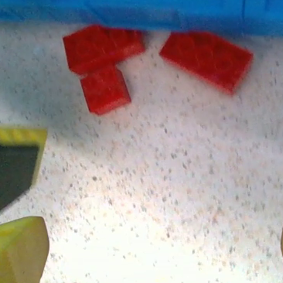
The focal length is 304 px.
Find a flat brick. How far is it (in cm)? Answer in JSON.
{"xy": [206, 58], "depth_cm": 22.5}
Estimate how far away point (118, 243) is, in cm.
24.2
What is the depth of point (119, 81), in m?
0.25
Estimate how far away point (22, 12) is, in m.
0.26
